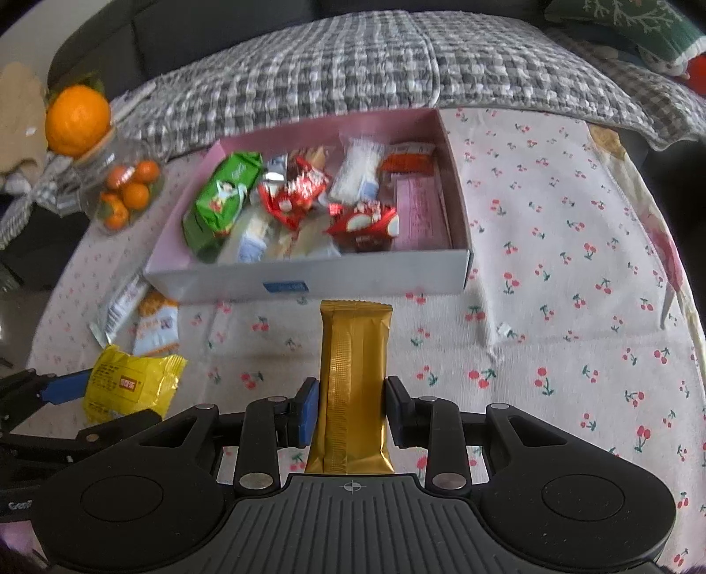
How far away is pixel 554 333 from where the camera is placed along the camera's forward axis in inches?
7.58

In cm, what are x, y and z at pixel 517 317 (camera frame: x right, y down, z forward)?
(11.1, 0.8, 20.4)

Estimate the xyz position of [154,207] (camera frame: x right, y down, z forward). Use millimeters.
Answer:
(-270, -132, 374)

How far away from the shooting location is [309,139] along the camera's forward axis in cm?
32.3

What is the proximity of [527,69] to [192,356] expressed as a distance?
49.3 cm

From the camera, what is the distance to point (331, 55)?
1.160 feet

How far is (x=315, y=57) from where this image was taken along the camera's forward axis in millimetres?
358

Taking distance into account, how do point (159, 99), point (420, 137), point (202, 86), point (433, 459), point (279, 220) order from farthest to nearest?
point (159, 99) > point (202, 86) > point (420, 137) > point (279, 220) > point (433, 459)

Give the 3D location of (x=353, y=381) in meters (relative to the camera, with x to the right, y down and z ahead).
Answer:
(0.000, 0.031, 0.131)

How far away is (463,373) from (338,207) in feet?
0.504

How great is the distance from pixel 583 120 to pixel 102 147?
61.1 cm

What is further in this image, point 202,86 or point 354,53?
point 202,86

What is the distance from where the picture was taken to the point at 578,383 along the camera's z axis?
0.172 meters

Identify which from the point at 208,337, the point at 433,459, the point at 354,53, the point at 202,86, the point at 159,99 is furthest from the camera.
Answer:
the point at 159,99

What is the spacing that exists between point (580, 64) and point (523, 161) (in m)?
0.270

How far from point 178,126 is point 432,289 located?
434 millimetres

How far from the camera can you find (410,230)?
225mm

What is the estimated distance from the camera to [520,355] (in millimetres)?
190

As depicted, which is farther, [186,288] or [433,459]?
[186,288]

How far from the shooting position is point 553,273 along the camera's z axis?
21.5 centimetres

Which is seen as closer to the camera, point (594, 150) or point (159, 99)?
point (594, 150)

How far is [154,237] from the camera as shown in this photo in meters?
0.338

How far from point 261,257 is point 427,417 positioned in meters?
0.200
